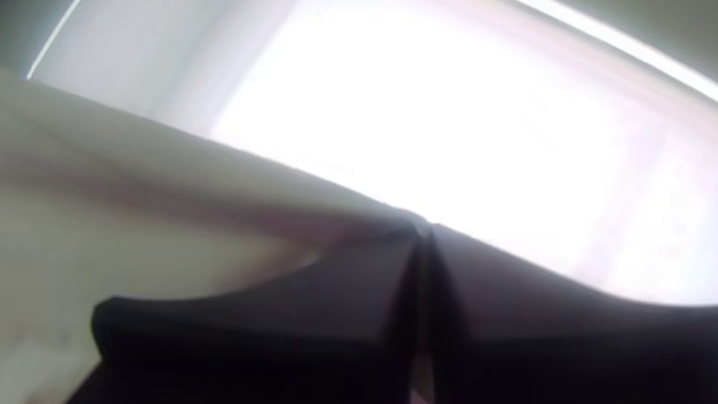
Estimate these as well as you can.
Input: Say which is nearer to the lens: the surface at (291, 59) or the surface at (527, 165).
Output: The surface at (527, 165)
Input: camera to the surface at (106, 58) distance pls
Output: Around 1070 mm
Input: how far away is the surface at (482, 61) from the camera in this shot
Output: Around 848 mm
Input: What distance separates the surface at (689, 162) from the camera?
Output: Around 734 mm
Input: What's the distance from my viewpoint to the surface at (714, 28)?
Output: Around 736 mm
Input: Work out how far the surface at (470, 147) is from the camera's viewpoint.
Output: Around 832 mm
